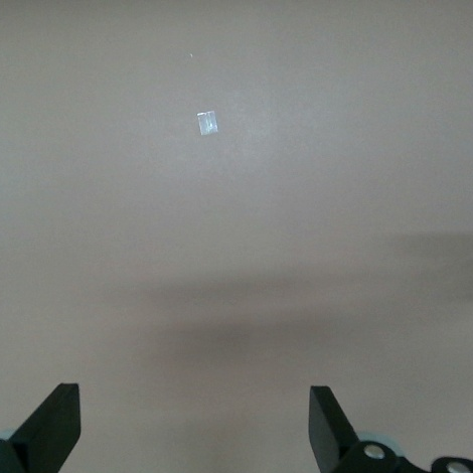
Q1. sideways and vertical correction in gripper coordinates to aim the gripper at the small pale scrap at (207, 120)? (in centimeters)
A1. left 0.8 cm, up 20.4 cm

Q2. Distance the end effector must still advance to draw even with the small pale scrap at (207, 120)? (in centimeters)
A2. roughly 39.9 cm

